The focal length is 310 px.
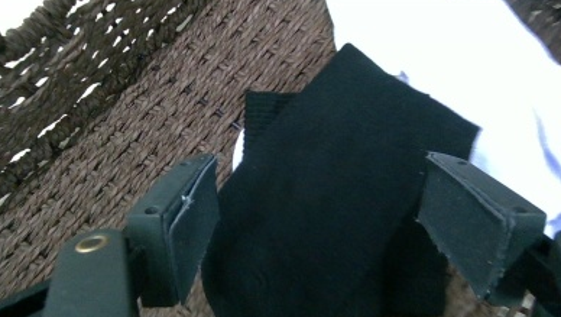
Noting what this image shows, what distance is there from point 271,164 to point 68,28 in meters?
0.113

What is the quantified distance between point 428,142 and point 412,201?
0.106ft

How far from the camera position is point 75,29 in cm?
14.8

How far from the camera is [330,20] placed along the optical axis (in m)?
0.201

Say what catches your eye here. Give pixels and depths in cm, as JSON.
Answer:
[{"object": "black sock", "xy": [337, 197], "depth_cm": 16.1}, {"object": "white sock", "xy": [503, 89], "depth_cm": 17.3}]

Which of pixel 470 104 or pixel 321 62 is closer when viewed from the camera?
pixel 470 104

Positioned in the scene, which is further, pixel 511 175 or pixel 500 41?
pixel 500 41

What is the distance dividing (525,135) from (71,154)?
0.252m

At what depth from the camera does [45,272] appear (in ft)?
0.559

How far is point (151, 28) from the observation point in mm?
188

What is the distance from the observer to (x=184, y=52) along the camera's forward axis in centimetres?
19.7

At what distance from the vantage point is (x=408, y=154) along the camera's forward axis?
0.531ft

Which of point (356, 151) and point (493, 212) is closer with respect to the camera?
point (493, 212)

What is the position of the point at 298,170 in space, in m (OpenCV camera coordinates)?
(0.010, 0.006, 0.165)

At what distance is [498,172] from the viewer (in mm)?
163

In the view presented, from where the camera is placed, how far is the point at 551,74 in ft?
0.572

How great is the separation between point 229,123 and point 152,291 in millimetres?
128

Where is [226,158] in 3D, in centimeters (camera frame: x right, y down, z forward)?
(-3.2, 0.0, 18.6)
